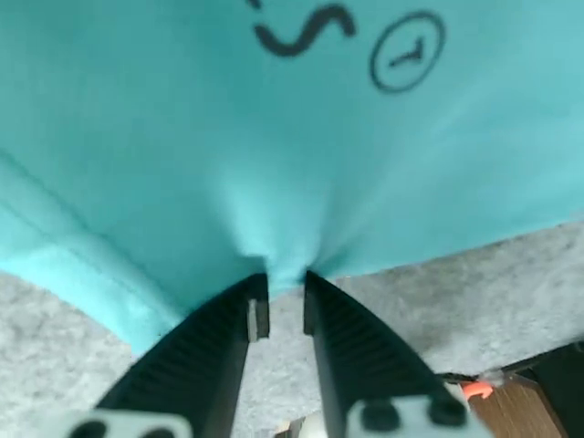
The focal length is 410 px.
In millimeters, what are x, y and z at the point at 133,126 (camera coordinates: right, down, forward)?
(-33, -20, 86)

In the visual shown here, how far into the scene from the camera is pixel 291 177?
0.340 ft

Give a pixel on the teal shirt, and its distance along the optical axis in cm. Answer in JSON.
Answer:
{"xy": [274, 138], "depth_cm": 9.5}

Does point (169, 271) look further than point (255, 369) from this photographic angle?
No

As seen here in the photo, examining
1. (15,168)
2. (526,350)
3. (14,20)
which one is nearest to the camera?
(14,20)

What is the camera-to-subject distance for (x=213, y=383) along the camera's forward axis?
85 millimetres

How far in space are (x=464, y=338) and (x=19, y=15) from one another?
0.21m

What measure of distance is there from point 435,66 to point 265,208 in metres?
0.05

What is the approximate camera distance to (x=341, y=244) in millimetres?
124

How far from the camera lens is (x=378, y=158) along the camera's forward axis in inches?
4.16

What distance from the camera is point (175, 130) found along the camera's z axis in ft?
0.29

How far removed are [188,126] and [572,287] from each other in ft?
0.58

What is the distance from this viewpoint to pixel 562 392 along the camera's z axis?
239 millimetres

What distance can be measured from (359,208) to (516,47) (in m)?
0.05

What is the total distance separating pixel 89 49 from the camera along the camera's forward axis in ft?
0.24

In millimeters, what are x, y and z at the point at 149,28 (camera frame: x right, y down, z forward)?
(-25, -33, 72)

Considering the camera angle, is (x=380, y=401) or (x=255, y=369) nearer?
(x=380, y=401)

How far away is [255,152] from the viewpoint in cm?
9.7
